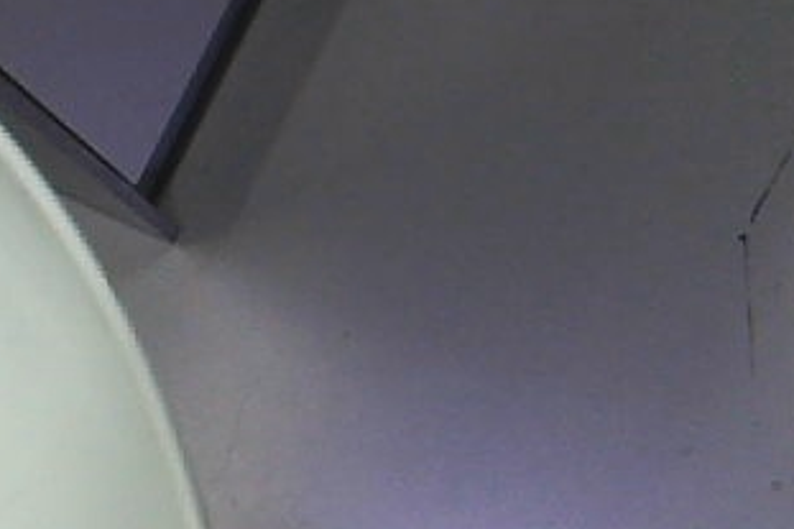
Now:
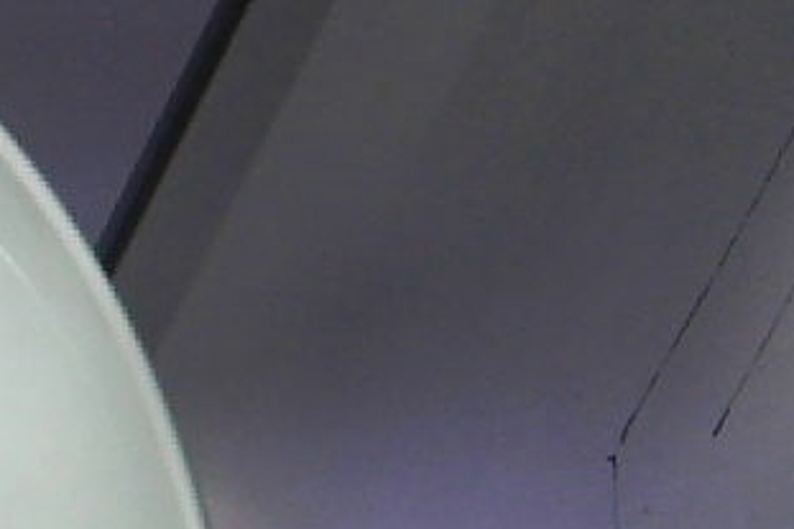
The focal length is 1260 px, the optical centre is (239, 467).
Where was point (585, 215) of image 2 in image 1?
[714, 0]
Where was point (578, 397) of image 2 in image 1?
[706, 180]
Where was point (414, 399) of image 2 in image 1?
[537, 189]
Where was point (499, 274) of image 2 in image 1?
[623, 64]
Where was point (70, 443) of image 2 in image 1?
moved
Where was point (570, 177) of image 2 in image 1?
out of view
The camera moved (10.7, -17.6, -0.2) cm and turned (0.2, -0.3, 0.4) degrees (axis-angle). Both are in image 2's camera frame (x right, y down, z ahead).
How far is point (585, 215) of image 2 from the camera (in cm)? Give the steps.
In image 1: (714, 0)
Lens distortion: small
Without the rotation = (714, 0) rotated by (-0.2, 0.3, -0.4) degrees = (718, 1)
Parallax in y = 1 − 215 = -214 px
Pixels from centre = 1 − 467 = -466 px
Depth = (focal length × move down − pixels from centre × move ahead) ÷ parallax = (1260 × (-17.6) − (-466) × (-0.2)) ÷ (-214) = (-22176 − 93.2) ÷ (-214) = -22269.2 ÷ (-214) = 104.1 cm
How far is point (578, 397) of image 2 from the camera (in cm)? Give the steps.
In image 1: (706, 180)
Lens distortion: small
Without the rotation = (706, 180) rotated by (-0.2, 0.3, -0.4) degrees = (711, 181)
Parallax in y = 181 − 397 = -216 px
Pixels from centre = 181 − 467 = -286 px
Depth = (focal length × move down − pixels from centre × move ahead) ÷ parallax = (1260 × (-17.6) − (-286) × (-0.2)) ÷ (-216) = (-22176 − 57.2) ÷ (-216) = -22233.2 ÷ (-216) = 102.9 cm
